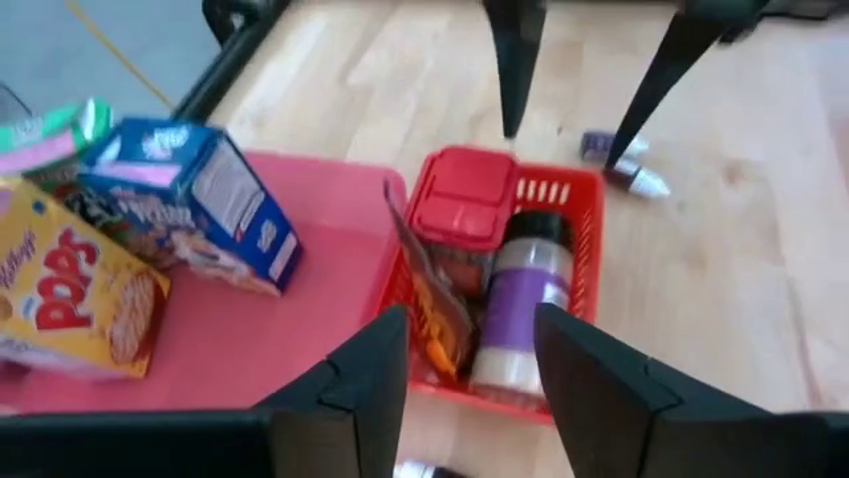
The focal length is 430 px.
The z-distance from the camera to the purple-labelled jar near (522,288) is 239 millimetres.
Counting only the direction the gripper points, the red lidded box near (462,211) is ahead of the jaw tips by 121 millimetres.
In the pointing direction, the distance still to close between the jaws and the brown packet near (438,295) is 59 millimetres.
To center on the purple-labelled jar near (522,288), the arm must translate right.
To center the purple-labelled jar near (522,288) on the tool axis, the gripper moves 42 millimetres right and 50 millimetres down.
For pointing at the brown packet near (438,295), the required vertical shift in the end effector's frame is down.
